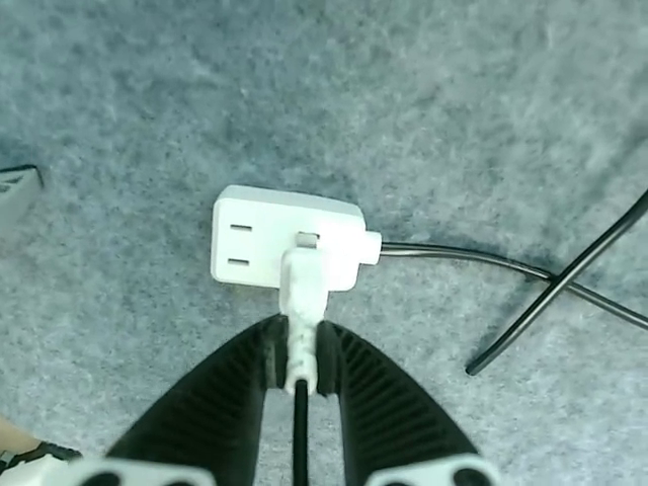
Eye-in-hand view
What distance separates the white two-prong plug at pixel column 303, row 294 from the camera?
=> 133 millimeters
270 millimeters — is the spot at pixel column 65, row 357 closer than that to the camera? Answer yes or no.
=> yes
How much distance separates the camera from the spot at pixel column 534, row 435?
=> 228 millimeters
